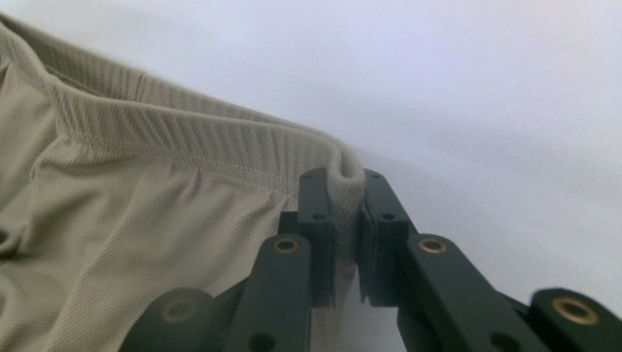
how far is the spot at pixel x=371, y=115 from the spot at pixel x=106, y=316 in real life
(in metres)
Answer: approx 0.141 metres
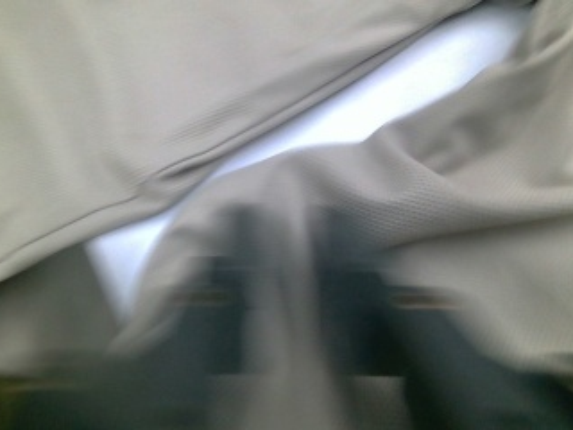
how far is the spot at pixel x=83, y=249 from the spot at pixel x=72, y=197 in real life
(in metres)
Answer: approx 0.027 metres
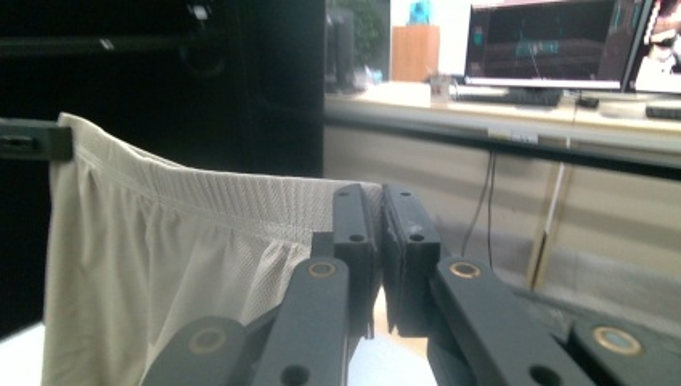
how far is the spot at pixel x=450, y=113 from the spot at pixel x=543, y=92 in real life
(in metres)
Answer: approx 0.454 metres
